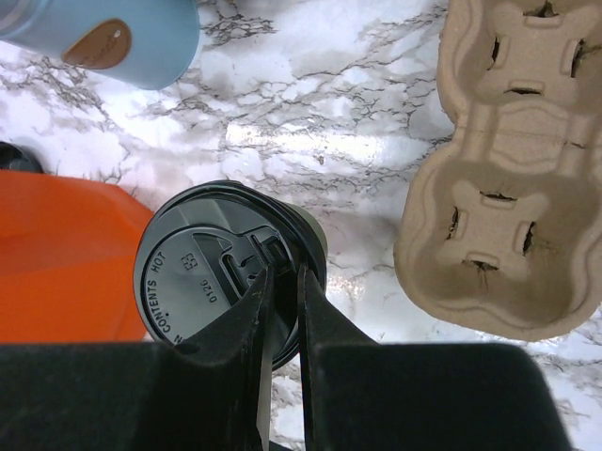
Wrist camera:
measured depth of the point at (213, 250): 15.6 cm
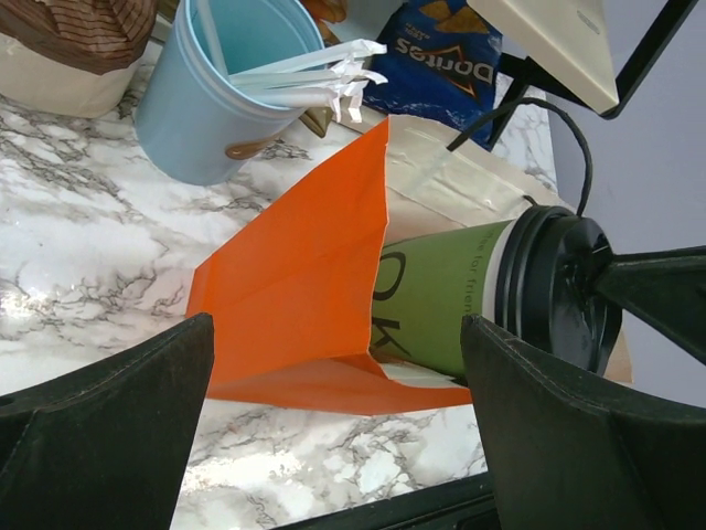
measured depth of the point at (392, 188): 25.8 cm
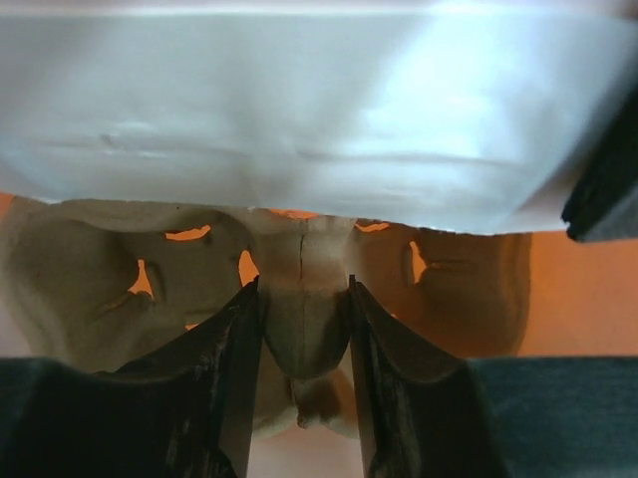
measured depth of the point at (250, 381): 11.4 cm
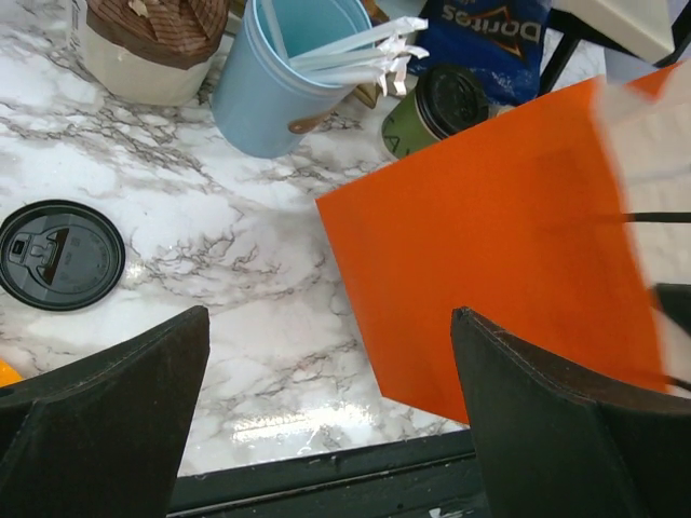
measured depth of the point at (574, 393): 7.4 cm
